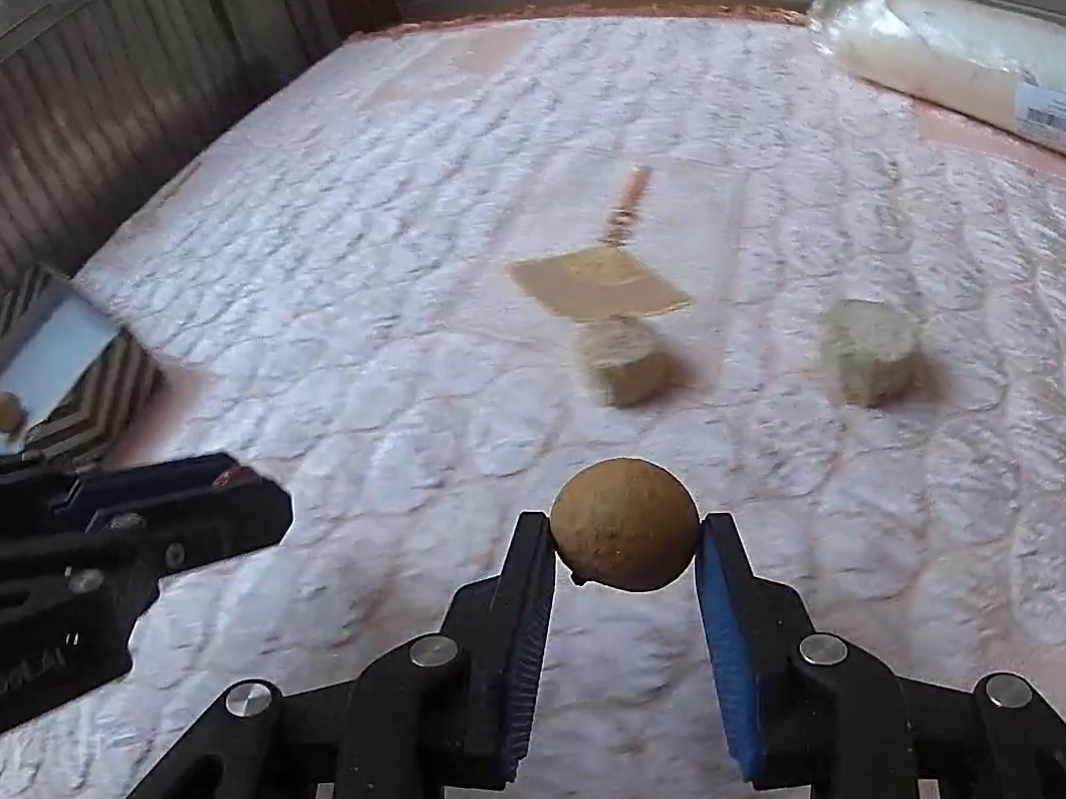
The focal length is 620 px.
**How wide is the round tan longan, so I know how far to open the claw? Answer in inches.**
Approximately 1.1 inches.

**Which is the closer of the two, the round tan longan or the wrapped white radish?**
That would be the round tan longan.

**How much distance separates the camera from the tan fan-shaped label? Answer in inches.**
9.3 inches from the camera.

